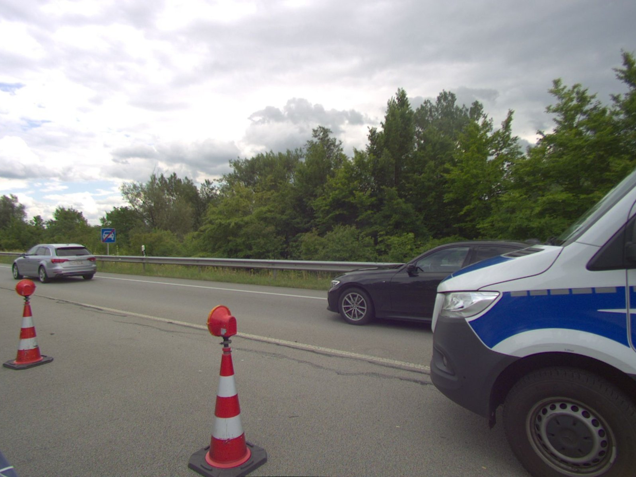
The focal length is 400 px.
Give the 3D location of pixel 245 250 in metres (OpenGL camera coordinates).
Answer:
(-3.61, -0.59, -19.58)

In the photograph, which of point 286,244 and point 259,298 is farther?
point 286,244

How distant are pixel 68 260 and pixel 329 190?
11.8m

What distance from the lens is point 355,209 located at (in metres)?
19.0

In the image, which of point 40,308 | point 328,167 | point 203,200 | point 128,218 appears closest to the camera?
point 40,308

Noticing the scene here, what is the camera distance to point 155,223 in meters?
50.3

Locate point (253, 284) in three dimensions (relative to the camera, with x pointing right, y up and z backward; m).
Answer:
(-2.16, -1.48, -13.17)

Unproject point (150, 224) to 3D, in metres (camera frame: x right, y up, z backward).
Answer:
(-21.87, 1.77, -50.19)

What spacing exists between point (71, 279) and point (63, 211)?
5624 cm

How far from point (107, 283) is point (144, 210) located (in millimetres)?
37107

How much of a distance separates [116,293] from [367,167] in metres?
11.9

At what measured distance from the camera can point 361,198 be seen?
17.3 meters

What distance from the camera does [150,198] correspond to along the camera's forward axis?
48.2 m

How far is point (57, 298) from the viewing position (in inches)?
403

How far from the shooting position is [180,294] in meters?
10.9

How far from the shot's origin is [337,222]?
20.3 metres

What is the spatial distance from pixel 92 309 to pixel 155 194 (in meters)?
44.3

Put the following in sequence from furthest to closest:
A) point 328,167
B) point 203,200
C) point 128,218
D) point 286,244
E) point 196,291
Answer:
point 203,200 → point 128,218 → point 286,244 → point 328,167 → point 196,291

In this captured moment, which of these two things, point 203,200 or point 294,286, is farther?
point 203,200

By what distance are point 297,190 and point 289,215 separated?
69.6 inches

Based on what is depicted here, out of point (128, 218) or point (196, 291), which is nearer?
point (196, 291)

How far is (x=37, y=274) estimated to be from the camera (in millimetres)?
14061

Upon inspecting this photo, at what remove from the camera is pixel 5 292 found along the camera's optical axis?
1179 cm
